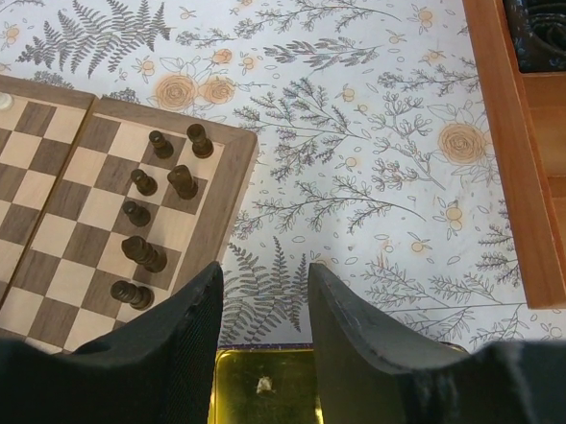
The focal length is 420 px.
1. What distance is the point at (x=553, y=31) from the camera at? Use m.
I'd estimate 0.344 meters.
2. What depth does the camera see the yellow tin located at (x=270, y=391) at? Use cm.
The yellow tin located at (x=270, y=391) sits about 26.0 centimeters away.
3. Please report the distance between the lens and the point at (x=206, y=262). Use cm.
31.1 centimeters from the camera.
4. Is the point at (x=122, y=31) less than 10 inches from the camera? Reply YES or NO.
NO
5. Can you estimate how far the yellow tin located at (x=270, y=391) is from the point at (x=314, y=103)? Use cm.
Roughly 24.8 centimeters in a straight line.
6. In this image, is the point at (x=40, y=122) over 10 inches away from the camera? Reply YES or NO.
YES
